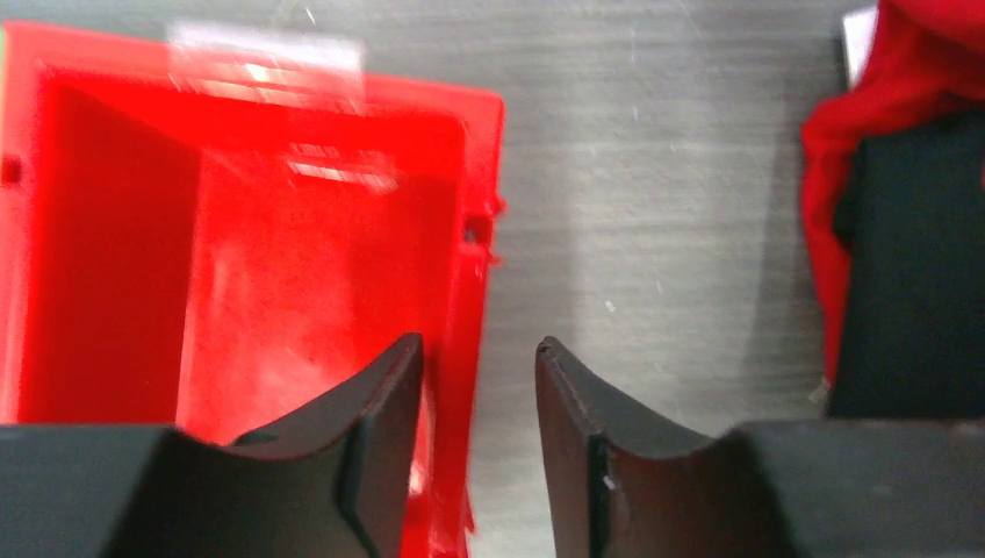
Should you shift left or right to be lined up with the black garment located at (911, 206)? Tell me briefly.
right
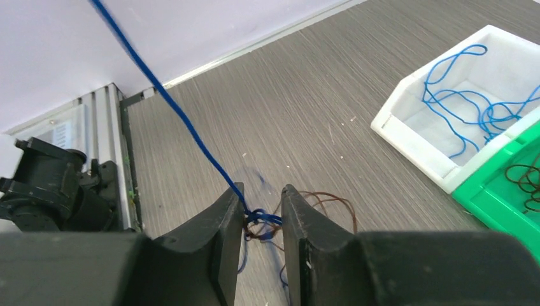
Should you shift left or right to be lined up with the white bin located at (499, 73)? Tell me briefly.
right
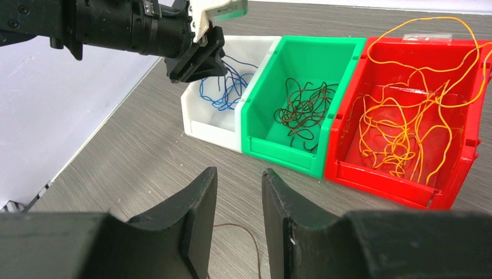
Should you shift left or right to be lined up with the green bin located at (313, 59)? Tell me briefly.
right
